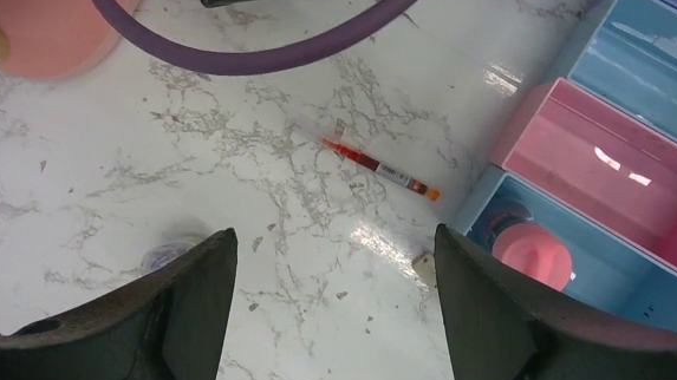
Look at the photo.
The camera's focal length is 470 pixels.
Q: The blue tray at pixel (x=617, y=280) is on the left or the right of the end effector?
A: Right
Q: The pink cap: left or right of the hand?
A: Right
Q: From the camera, how far is the pink cap, in millimetres?
A: Roughly 275 millimeters
